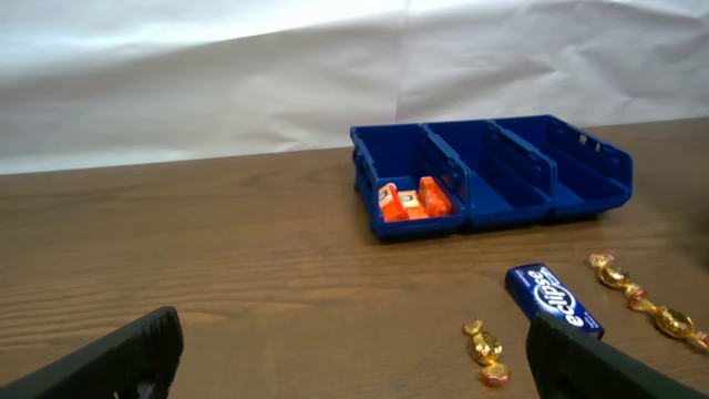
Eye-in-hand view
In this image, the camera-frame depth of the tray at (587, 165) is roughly 0.445 m.
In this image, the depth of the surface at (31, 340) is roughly 0.294 m.
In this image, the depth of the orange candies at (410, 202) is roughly 0.431 m.
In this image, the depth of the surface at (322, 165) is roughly 0.570 m.
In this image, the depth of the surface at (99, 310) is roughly 0.321 m.
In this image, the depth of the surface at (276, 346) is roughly 0.288 m.
